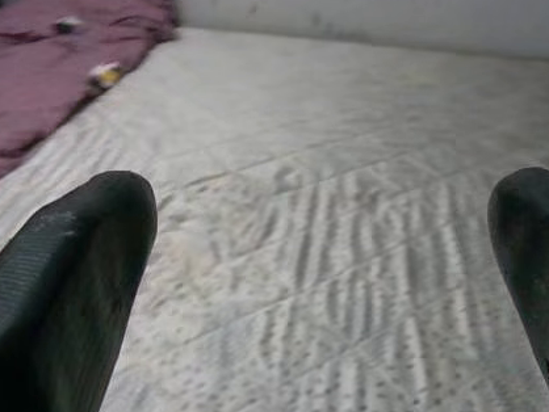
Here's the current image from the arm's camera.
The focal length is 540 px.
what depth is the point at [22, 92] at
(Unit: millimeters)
Around 1036 mm.
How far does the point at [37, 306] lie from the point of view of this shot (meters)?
Around 0.063 m.
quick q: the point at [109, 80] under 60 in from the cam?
Yep.
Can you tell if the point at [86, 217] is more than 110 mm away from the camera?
Nope.
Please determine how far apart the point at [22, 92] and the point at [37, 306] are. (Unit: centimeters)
Around 110.2 cm.
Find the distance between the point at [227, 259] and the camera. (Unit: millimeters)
Around 684 mm.
